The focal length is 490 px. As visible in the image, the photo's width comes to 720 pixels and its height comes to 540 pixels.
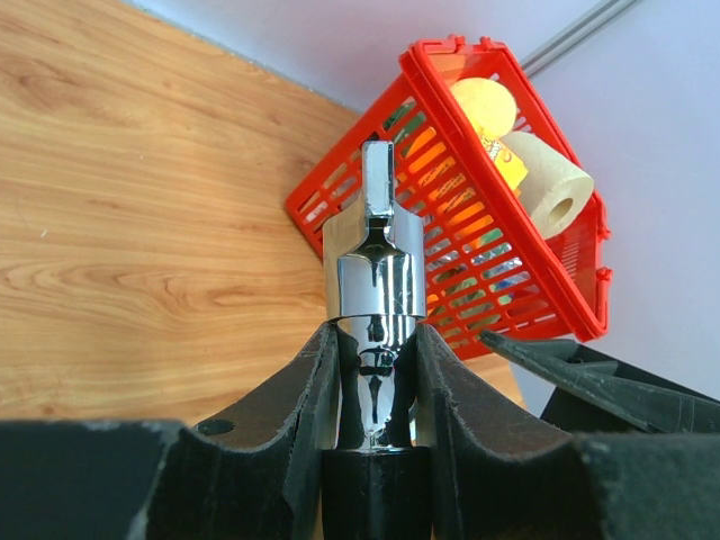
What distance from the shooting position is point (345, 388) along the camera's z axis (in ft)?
0.401

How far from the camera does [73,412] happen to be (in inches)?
12.60

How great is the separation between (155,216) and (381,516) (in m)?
0.393

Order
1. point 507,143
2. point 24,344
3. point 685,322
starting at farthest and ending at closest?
point 685,322
point 507,143
point 24,344

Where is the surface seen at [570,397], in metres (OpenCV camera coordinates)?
(0.102, 0.061, 0.228)

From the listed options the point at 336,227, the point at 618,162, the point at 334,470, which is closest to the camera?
the point at 334,470

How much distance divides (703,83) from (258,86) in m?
0.667

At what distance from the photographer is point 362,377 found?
0.395 ft

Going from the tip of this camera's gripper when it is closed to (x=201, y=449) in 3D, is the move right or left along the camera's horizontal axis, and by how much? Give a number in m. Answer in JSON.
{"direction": "left", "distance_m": 0.019}

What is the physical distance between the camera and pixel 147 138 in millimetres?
469

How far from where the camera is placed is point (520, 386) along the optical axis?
831mm

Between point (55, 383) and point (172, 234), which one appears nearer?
point (55, 383)

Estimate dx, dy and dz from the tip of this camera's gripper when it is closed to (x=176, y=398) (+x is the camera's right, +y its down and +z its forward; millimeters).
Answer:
(-145, 79, 224)

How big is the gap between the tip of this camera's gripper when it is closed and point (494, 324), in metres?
0.367

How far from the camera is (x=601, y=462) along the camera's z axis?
0.033 meters

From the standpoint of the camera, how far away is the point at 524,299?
45.8 cm

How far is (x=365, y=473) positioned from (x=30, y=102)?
17.04 inches

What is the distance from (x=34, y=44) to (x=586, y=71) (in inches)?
31.58

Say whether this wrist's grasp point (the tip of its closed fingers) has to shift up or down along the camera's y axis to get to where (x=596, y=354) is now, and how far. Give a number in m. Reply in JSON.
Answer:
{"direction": "down", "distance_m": 0.022}

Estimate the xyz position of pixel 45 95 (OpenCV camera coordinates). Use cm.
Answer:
(-25.9, -14.4, 41.1)

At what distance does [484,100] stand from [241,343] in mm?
458

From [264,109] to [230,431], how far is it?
61.4 centimetres

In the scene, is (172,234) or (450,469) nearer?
(450,469)

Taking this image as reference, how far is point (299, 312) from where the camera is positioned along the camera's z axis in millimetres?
513

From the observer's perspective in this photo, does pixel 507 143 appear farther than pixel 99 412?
Yes

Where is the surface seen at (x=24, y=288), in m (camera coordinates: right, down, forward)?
(-0.224, 0.012, 0.332)

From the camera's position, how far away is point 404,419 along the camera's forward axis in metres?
0.119
